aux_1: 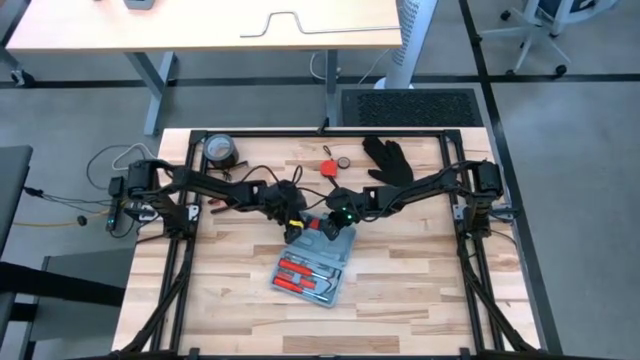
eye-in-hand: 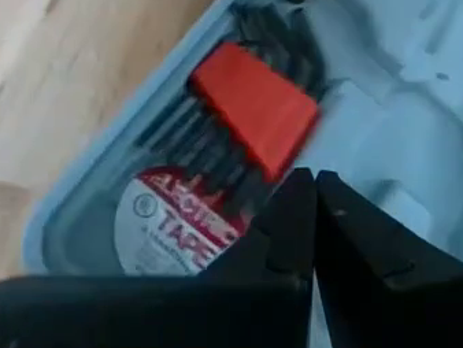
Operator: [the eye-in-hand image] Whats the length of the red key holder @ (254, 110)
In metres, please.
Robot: 0.037
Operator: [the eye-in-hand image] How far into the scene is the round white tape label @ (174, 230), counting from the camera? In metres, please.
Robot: 0.110
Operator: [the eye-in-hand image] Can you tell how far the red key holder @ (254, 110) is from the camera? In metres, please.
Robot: 0.121
